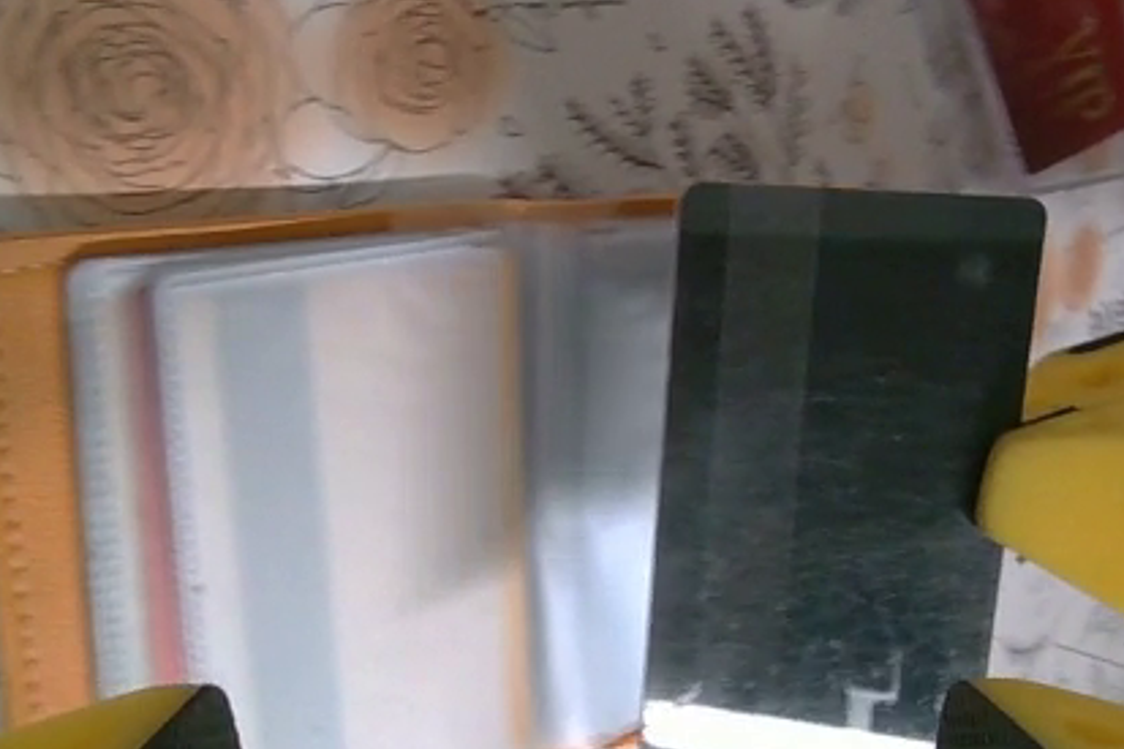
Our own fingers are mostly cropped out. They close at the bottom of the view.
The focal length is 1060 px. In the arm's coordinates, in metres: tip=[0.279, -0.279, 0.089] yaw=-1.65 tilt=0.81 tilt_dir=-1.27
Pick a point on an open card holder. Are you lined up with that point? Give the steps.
Open card holder: pixel (42, 477)
Going straight down, the gripper lands at: (248, 548)
Error right in the picture ≈ -0.023 m
Error up in the picture ≈ 0.013 m
Picture right, in the arm's axes = (cos(yaw), sin(yaw)) = (cos(-1.65), sin(-1.65)) = (-0.079, -0.997)
Picture up, in the arm's axes = (-sin(yaw), cos(yaw)) = (0.997, -0.079)
Move = error right · picture right + error up · picture up = -0.023 · (-0.079, -0.997) + 0.013 · (0.997, -0.079) = (0.015, 0.022) m
Goal = tip + move = (0.279, -0.279) + (0.015, 0.022) = (0.294, -0.257) m
Length of the move = √(0.015² + 0.022²) = 0.027 m
Lined up (within 0.02 m)? 0.027 ≥ 0.02, so no
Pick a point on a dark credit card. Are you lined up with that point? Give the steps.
Dark credit card: pixel (845, 477)
Going straight down, the gripper lands at: (248, 548)
Error right in the picture ≈ 0.065 m
Error up in the picture ≈ 0.004 m
Picture right, in the arm's axes = (cos(yaw), sin(yaw)) = (cos(-1.65), sin(-1.65)) = (-0.079, -0.997)
Picture up, in the arm's axes = (-sin(yaw), cos(yaw)) = (0.997, -0.079)
Move = error right · picture right + error up · picture up = 0.065 · (-0.079, -0.997) + 0.004 · (0.997, -0.079) = (-0.001, -0.065) m
Goal = tip + move = (0.279, -0.279) + (-0.001, -0.065) = (0.278, -0.344) m
Length of the move = √((-0.001)² + (-0.065)²) = 0.065 m
Lined up (within 0.02 m)? 0.065 ≥ 0.02, so no
